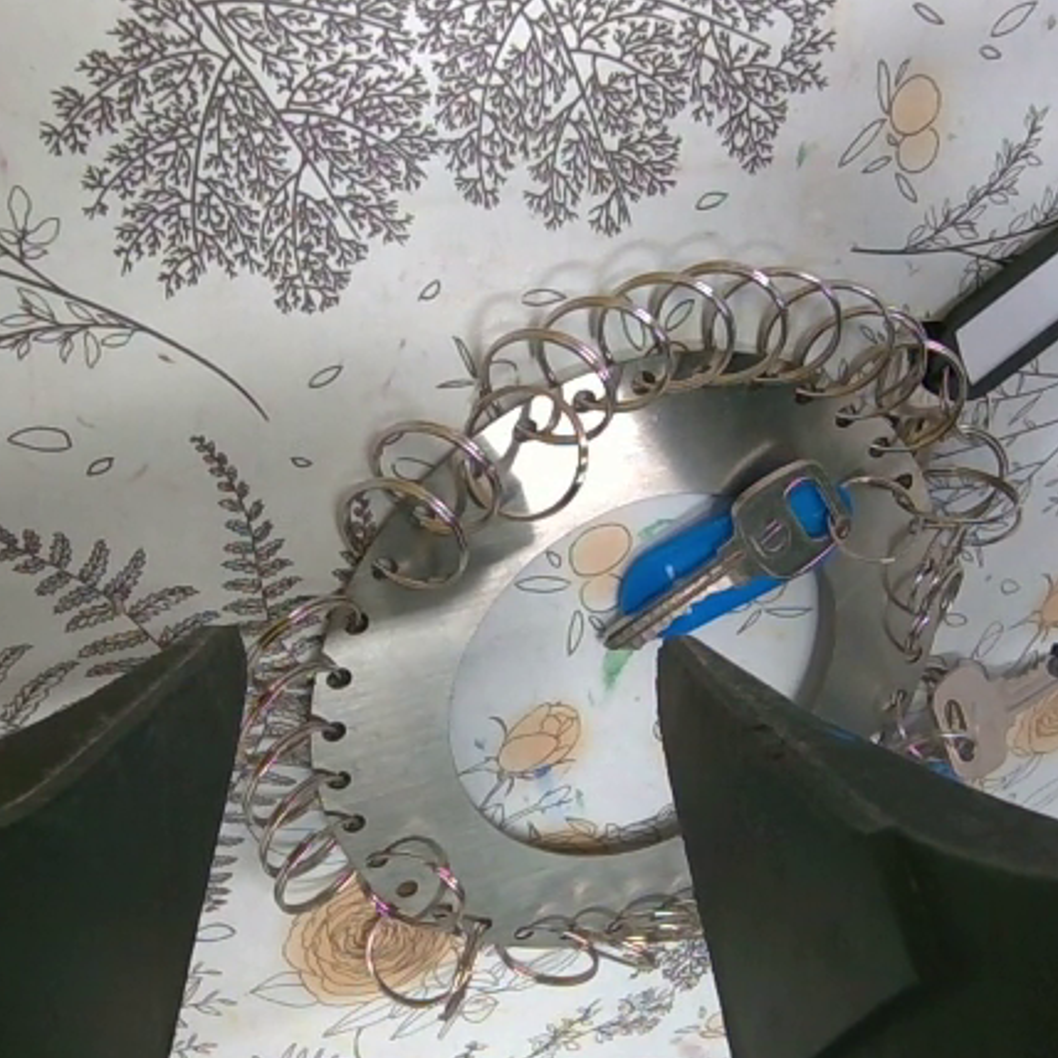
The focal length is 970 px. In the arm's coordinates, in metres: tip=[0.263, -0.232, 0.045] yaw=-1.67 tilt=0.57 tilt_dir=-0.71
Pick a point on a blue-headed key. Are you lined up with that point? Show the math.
Blue-headed key: pixel (784, 525)
Going straight down, the gripper lands at: (396, 578)
Offset right in the picture ≈ 0.075 m
Offset up in the picture ≈ 0.003 m
Picture right, in the arm's axes = (cos(yaw), sin(yaw)) = (cos(-1.67), sin(-1.67)) = (-0.099, -0.995)
Picture up, in the arm's axes = (-sin(yaw), cos(yaw)) = (0.995, -0.099)
Move = offset right × picture right + offset up × picture up = 0.075 × (-0.099, -0.995) + 0.003 × (0.995, -0.099) = (-0.004, -0.075) m
Goal = tip + move = (0.263, -0.232) + (-0.004, -0.075) = (0.259, -0.307) m
Length of the move = √((-0.004)² + (-0.075)²) = 0.075 m
Lined up (within 0.02 m)? 0.075 ≥ 0.02, so no
